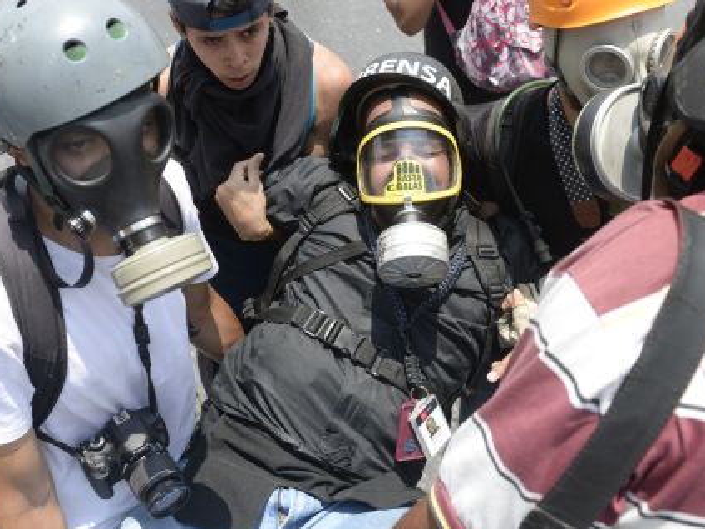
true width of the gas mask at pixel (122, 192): 0.16m
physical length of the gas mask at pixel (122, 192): 0.25m
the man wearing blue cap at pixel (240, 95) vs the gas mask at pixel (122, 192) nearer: the gas mask
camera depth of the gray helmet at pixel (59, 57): 1.24m
